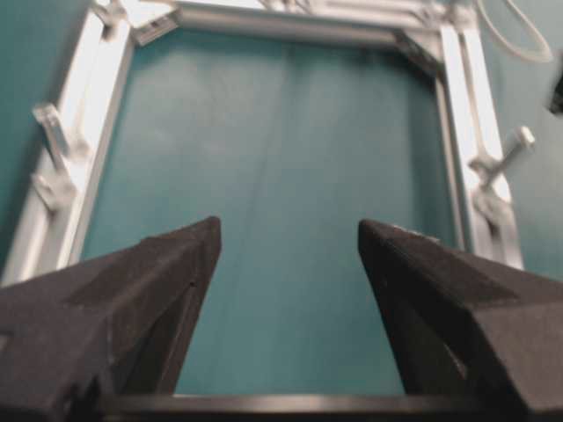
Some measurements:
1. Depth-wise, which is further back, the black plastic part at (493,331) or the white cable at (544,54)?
the white cable
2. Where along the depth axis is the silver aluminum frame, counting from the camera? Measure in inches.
13.0 inches
